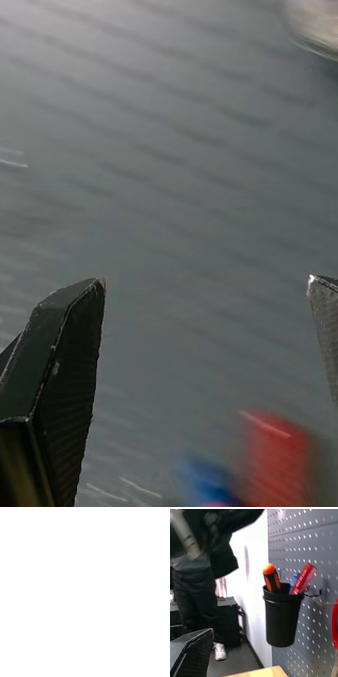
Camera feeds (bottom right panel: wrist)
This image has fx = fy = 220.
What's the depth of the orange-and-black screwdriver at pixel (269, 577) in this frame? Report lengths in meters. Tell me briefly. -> The orange-and-black screwdriver at pixel (269, 577) lies at roughly 0.382 meters from the camera.
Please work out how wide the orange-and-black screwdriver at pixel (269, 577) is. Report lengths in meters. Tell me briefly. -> Side to side, the width of the orange-and-black screwdriver at pixel (269, 577) is about 0.026 meters.
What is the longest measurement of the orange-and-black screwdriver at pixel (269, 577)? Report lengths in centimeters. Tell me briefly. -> Tip to tip, the orange-and-black screwdriver at pixel (269, 577) measures about 5.3 centimeters.
